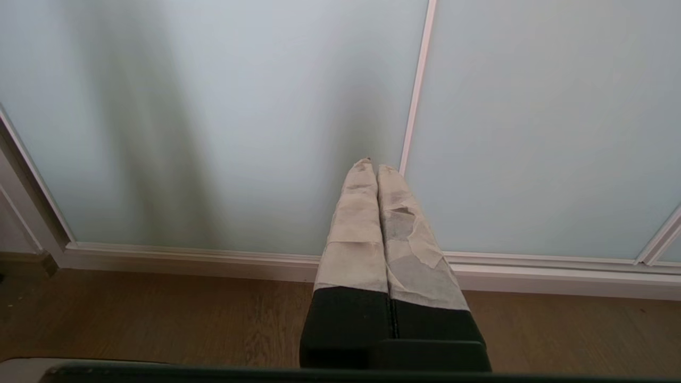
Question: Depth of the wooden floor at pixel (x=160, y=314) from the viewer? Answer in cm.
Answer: About 81.3 centimetres.

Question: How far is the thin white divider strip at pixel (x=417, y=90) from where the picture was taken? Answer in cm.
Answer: About 61.2 centimetres.

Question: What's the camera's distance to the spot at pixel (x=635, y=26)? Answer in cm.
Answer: About 54.6 centimetres.

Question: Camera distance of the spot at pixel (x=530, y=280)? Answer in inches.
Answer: About 35.0 inches.

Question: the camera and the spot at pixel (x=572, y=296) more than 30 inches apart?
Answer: Yes.

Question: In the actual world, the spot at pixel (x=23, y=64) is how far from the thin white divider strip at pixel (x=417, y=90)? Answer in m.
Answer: About 0.707 metres.

